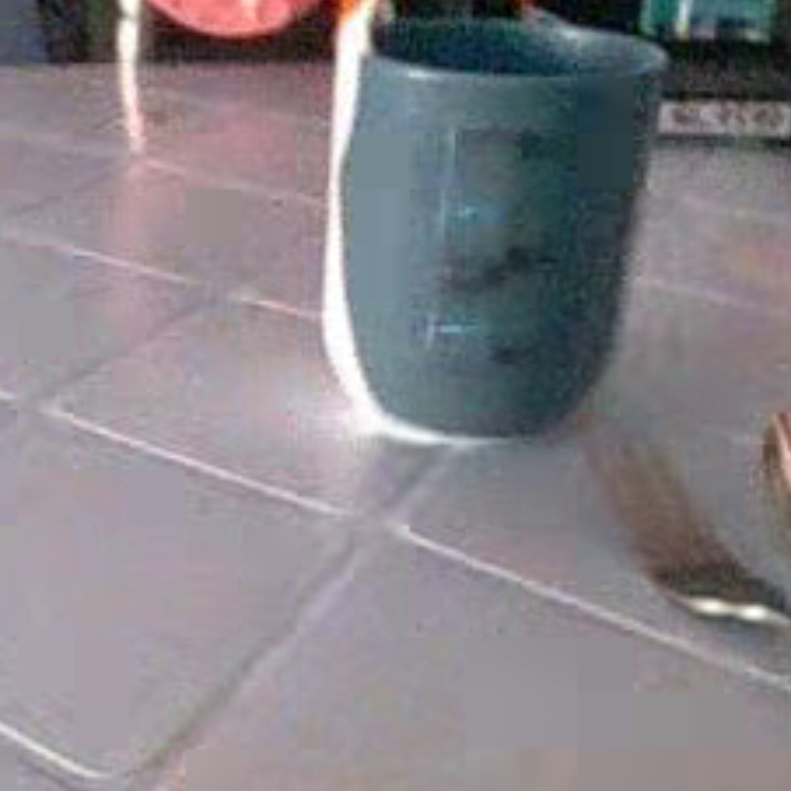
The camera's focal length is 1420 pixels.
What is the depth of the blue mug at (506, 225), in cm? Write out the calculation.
Physical span ≈ 6.9 cm
Opposite edges: (332, 215), (629, 233)
Span in pixels = √((629 − 332)² + (233 − 215)²) = 298 px
Distance = focal length × physical span ÷ span in pixels = 1420 × 6.9 ÷ 298 = 32.9 cm
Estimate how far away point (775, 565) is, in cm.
30.4
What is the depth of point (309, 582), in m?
0.296
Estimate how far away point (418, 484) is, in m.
0.335
